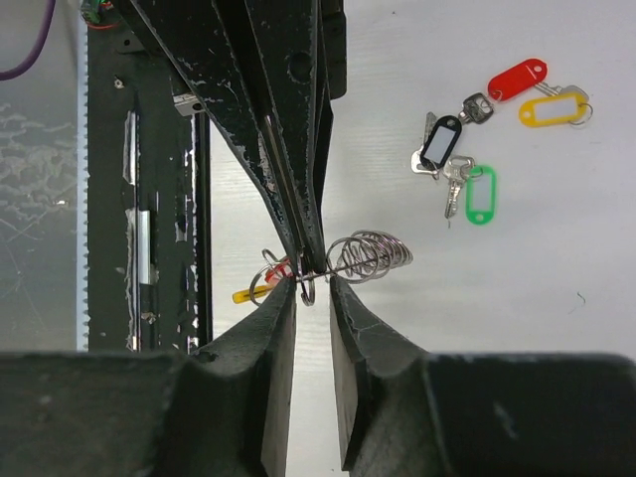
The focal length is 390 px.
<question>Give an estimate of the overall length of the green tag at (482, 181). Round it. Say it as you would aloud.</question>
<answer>Two inches</answer>
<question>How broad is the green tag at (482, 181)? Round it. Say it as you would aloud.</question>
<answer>One inch</answer>
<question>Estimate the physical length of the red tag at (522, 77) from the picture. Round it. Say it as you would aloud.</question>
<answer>Two inches</answer>
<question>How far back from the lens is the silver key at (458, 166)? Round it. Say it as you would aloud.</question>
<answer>Thirteen inches</answer>
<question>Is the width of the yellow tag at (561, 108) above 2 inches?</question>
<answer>No</answer>
